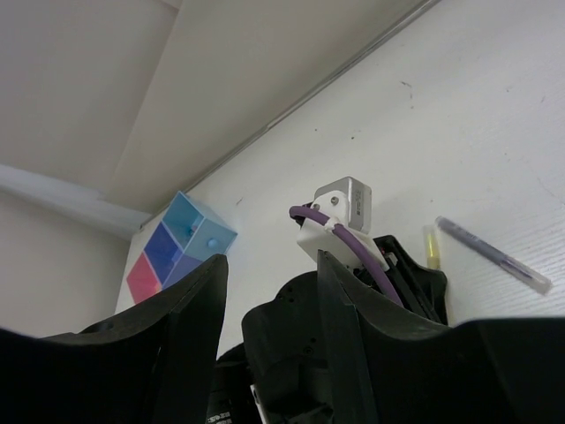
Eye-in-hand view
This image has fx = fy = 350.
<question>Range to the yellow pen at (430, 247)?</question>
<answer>about 0.375m</answer>
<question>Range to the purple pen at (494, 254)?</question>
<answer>about 0.325m</answer>
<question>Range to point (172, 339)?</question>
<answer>about 0.079m</answer>
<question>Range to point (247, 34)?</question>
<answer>about 0.609m</answer>
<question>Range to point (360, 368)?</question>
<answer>about 0.069m</answer>
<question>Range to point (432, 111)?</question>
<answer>about 0.454m</answer>
